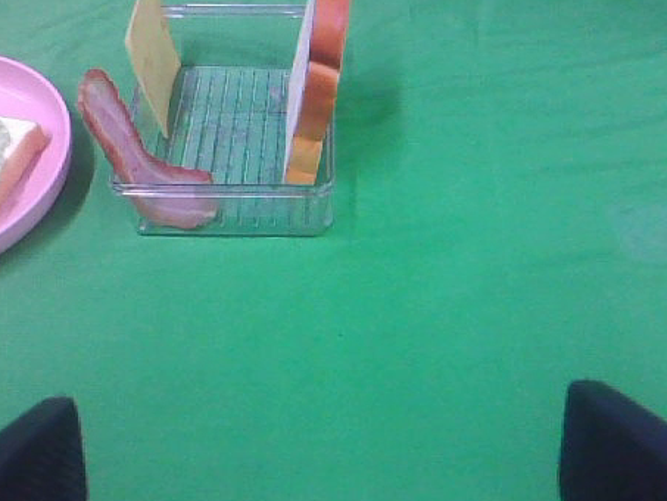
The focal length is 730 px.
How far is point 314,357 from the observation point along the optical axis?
0.406 metres

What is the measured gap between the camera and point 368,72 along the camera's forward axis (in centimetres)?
56.9

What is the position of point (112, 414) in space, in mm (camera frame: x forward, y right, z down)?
(381, -115, 85)

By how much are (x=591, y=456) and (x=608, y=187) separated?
416 millimetres

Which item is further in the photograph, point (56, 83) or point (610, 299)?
point (56, 83)

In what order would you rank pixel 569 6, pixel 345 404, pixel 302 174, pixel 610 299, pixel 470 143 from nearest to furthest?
pixel 345 404, pixel 610 299, pixel 302 174, pixel 470 143, pixel 569 6

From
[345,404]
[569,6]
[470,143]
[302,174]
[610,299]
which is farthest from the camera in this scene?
[569,6]

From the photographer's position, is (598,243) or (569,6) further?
(569,6)

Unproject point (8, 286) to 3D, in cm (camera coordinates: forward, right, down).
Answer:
(43.2, -19.2, 2.1)

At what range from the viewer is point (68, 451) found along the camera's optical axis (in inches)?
4.35

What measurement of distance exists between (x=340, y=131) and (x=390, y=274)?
132 mm

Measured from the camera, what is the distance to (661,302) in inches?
17.12

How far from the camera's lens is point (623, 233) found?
1.537 feet

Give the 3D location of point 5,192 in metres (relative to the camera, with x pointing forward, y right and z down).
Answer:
(0.464, -0.208, -0.037)

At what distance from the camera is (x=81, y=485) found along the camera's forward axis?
0.384 ft

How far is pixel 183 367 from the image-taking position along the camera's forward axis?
400 millimetres

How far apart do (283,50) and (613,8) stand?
0.925 ft

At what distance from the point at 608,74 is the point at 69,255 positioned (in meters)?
0.415

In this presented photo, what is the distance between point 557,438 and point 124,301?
0.817ft

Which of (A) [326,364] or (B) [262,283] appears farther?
(B) [262,283]

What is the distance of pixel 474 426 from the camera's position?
38.1 cm

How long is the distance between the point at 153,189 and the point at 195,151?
0.083 metres

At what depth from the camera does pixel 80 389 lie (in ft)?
1.280
